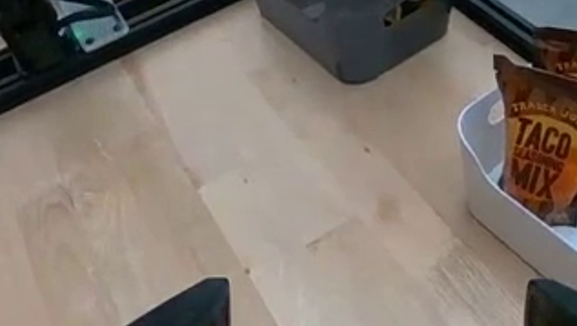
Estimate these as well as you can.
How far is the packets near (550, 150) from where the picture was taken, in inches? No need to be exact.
14

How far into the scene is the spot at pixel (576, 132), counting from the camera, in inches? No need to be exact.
13

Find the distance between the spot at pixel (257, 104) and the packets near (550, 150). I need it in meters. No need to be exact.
0.27

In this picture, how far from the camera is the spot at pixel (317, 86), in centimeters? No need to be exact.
54

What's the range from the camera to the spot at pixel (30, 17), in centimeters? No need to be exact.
56

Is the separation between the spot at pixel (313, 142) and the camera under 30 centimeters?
No

